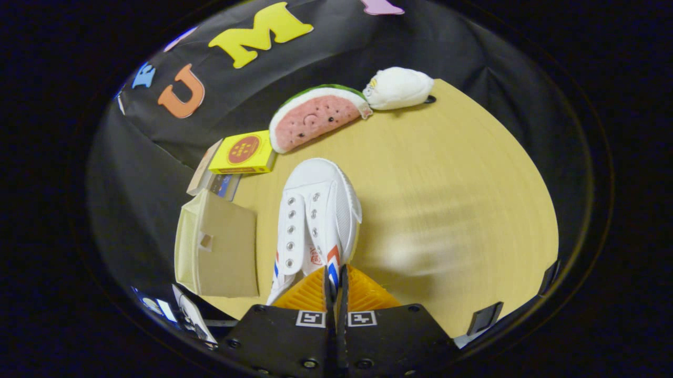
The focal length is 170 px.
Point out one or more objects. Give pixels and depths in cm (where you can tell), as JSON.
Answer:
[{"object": "yellow carton", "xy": [243, 153], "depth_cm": 47.5}, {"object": "white plush", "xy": [398, 88], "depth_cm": 30.3}, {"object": "desk", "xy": [447, 184], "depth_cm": 25.0}, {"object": "flat pack", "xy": [213, 181], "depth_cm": 50.1}, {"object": "white shoe", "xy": [315, 215]}, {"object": "watermelon-slice plush", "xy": [315, 118], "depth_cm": 38.2}]

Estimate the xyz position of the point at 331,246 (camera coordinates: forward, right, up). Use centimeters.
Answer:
(13.0, -0.8, -5.0)

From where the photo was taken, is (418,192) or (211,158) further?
(211,158)

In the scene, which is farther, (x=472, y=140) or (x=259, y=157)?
(x=259, y=157)

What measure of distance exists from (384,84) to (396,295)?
0.486 metres

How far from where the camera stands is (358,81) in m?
0.521

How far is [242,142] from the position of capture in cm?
50.0

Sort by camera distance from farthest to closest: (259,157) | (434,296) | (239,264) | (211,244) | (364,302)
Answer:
(259,157), (239,264), (211,244), (434,296), (364,302)

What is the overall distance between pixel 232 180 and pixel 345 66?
0.636 metres

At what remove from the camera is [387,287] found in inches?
8.16

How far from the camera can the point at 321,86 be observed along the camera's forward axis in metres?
0.352

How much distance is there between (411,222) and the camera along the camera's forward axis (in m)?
0.245

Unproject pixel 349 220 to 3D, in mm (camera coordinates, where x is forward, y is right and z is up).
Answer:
(142, 7, -28)

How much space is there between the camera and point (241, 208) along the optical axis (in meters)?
0.356

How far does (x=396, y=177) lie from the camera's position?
29.9 centimetres

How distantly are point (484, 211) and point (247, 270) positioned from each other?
0.480 m

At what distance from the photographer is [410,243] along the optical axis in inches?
9.03

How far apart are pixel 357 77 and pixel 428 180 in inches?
21.58
